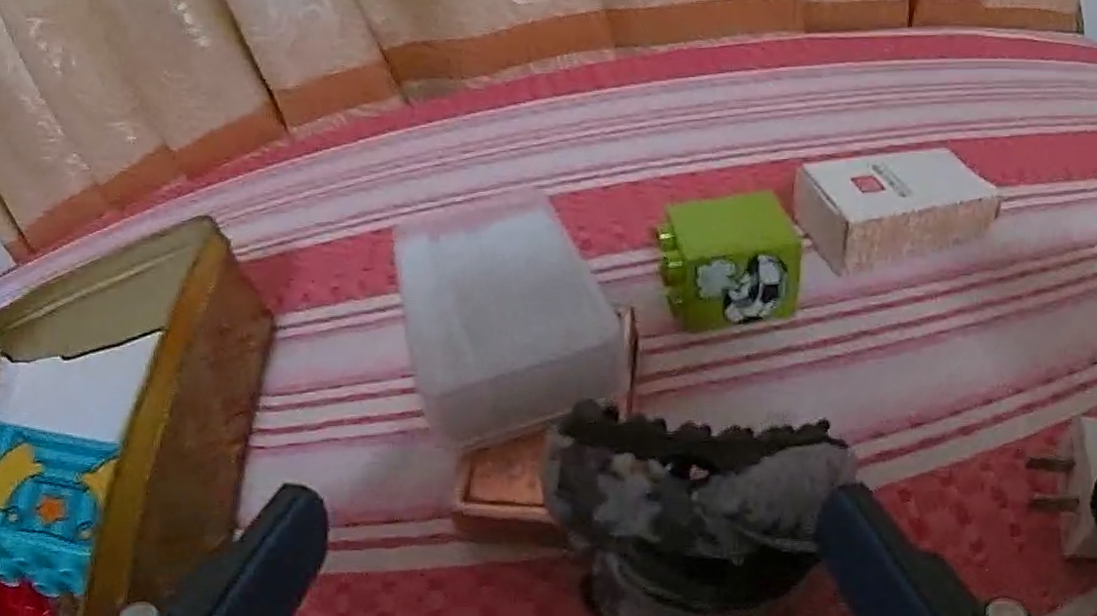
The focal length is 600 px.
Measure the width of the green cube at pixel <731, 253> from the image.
About 4.4 centimeters
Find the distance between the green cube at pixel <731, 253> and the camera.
About 17.4 centimeters
